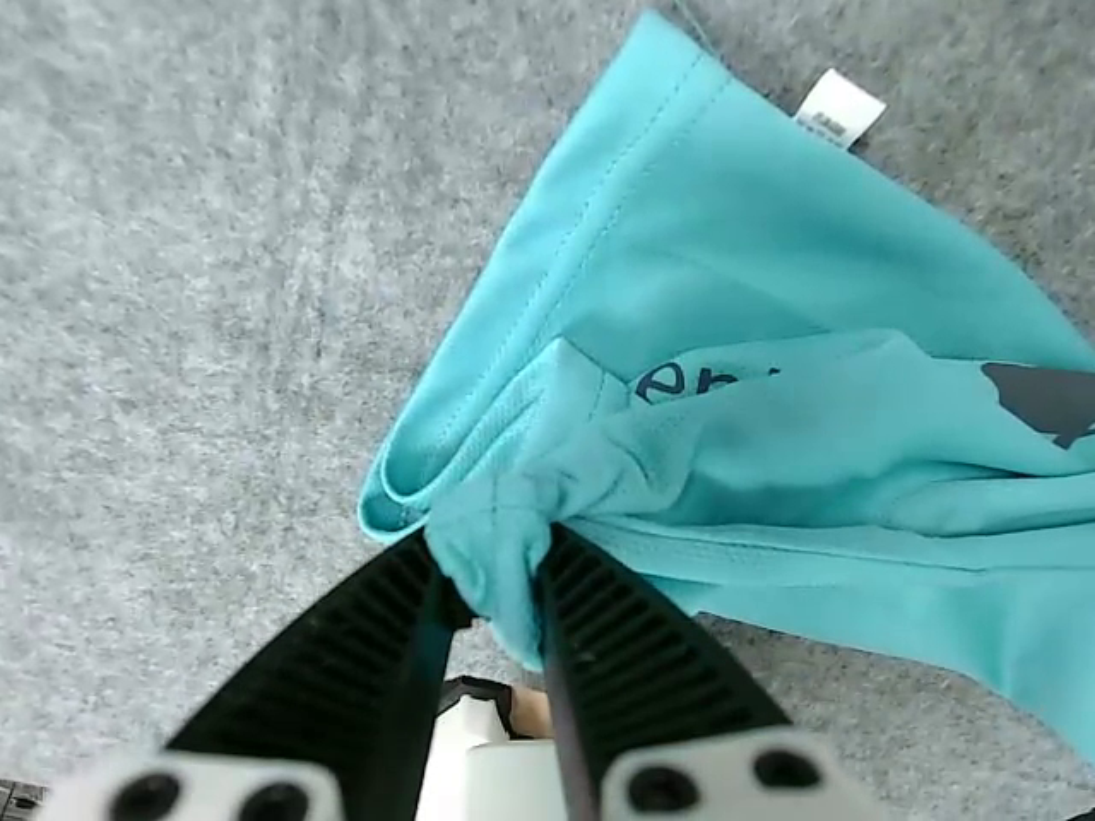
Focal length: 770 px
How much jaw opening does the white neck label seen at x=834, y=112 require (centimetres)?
To fit around the white neck label seen at x=834, y=112, the fingers should spread 1.3 cm.
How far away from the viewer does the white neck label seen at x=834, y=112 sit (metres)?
From where the picture was taken, the white neck label seen at x=834, y=112 is about 0.144 m away.
